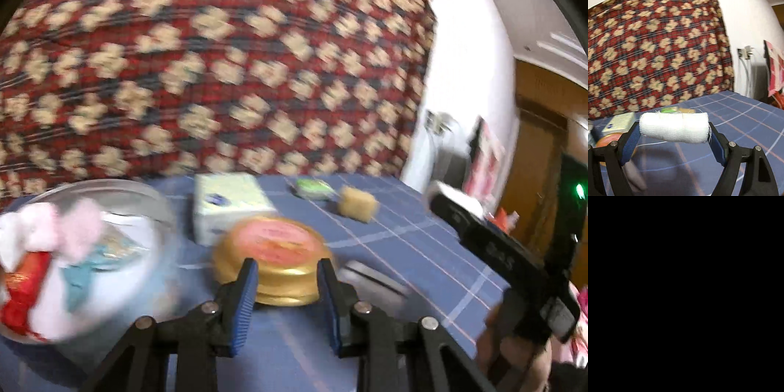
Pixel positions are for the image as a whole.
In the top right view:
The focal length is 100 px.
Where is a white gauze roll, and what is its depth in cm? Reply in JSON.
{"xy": [674, 127], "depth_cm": 10.1}
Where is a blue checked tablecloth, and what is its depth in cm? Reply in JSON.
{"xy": [753, 122], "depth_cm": 23.9}
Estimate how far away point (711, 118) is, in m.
0.34
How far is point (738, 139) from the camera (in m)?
0.20
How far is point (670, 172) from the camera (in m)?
0.16
